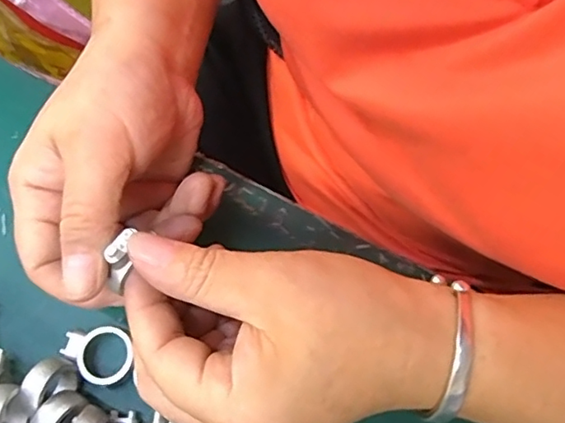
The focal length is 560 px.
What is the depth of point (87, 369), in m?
0.248
